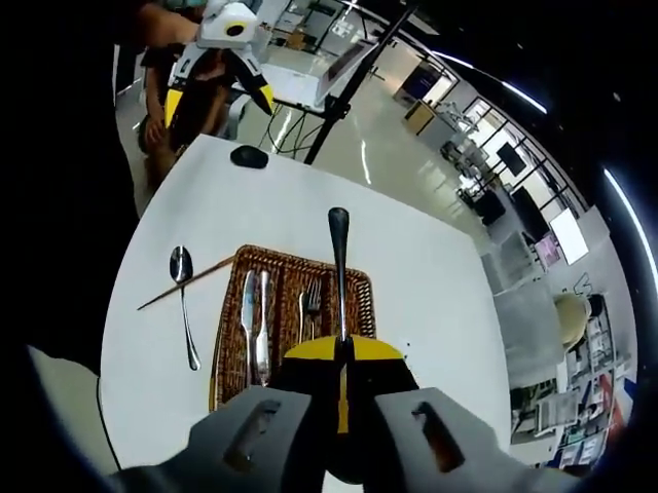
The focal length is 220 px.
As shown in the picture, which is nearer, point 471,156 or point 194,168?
point 194,168

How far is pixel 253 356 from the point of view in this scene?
0.922 ft

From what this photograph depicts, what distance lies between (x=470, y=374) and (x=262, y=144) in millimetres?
2206

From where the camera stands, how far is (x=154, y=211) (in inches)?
12.18

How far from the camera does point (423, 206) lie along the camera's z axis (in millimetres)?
2742

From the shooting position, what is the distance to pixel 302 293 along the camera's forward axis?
1.263ft

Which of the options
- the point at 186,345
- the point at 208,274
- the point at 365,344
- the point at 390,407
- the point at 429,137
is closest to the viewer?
the point at 390,407

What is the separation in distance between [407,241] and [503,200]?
4297 mm

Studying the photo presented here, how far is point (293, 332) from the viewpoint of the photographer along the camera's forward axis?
337 mm

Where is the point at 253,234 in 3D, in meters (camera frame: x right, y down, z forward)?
(-0.173, -0.010, 0.407)

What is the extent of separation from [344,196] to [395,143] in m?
3.46

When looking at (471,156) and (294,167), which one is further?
(471,156)

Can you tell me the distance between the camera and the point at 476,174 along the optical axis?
15.013 ft

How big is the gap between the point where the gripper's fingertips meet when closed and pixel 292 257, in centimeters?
25.3

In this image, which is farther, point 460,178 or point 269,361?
point 460,178

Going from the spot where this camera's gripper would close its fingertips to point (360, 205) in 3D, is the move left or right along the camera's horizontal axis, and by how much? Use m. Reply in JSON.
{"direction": "right", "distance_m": 0.044}

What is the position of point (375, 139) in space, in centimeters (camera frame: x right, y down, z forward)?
(55.6, -161.7, 319.6)

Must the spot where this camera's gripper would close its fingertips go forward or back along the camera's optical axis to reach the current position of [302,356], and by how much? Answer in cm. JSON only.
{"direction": "back", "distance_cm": 4.0}

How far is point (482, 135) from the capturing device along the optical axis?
14.631 feet

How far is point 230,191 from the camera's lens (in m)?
0.43

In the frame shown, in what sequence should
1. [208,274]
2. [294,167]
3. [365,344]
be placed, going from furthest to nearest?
1. [294,167]
2. [208,274]
3. [365,344]

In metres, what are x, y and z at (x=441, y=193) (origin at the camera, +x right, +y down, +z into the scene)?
(1.704, -0.786, 3.357)

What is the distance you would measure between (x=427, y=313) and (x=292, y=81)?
2.687ft

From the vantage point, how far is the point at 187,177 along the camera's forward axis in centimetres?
38.6

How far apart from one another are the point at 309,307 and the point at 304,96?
56.1 centimetres

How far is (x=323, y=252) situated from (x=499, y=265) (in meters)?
1.67

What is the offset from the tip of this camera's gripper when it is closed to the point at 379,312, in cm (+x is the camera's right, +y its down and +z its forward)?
(7.3, 10.4, 32.3)
